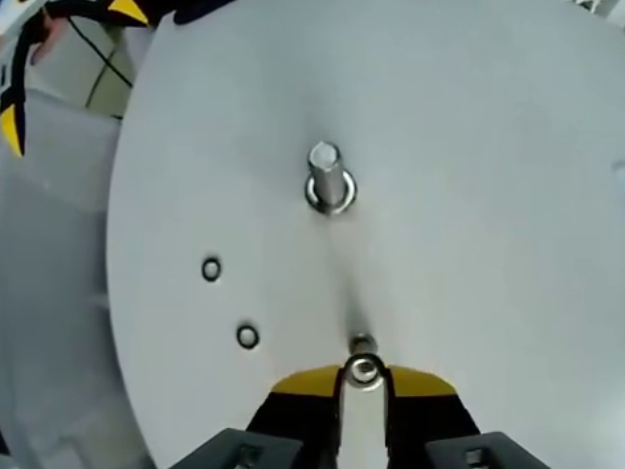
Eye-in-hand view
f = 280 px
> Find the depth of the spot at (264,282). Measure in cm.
~19.9 cm
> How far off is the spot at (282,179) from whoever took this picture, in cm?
~21.6 cm
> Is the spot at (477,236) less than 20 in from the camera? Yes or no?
yes
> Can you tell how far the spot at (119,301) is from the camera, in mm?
~216 mm
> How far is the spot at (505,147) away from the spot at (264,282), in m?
~0.231 m
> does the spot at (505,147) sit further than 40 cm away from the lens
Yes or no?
no
